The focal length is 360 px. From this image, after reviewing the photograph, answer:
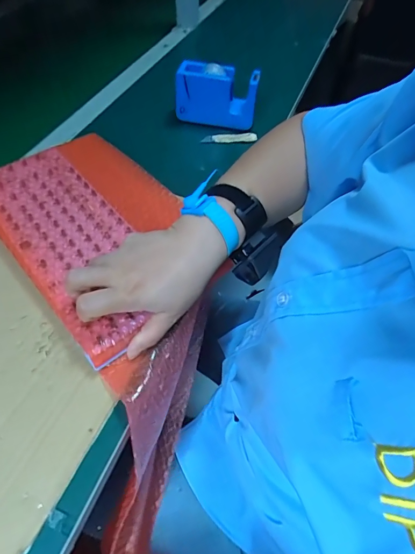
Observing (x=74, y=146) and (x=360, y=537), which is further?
(x=74, y=146)

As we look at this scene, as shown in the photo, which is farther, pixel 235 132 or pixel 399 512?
pixel 235 132

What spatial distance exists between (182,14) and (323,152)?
27.04 inches

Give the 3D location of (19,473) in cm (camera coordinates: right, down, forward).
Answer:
(-15.6, 16.3, 30.1)

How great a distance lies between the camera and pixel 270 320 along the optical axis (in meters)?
0.292

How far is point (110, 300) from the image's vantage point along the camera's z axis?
1.074 ft

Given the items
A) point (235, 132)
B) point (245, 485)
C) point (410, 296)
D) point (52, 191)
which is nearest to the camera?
point (410, 296)

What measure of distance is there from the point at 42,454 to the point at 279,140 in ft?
1.317

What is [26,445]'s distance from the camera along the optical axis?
31.4 cm

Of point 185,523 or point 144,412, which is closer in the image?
point 144,412

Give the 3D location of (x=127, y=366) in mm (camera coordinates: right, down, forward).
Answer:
(-78, 87, 353)

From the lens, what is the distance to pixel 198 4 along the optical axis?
89.2cm

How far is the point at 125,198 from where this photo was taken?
0.451 meters

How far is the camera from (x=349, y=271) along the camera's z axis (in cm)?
25.2

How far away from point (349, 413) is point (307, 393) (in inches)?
1.19

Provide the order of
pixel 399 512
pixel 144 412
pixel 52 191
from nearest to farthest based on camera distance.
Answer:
pixel 399 512 → pixel 144 412 → pixel 52 191

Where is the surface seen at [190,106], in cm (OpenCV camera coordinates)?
(-2.9, -28.2, 60.2)

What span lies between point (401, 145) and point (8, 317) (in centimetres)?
39.8

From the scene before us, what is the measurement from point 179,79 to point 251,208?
1.048 ft

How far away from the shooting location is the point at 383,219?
0.244m

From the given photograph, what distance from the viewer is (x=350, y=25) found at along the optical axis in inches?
57.04

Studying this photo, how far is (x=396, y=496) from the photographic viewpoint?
17.3cm

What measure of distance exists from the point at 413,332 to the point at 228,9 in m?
1.092
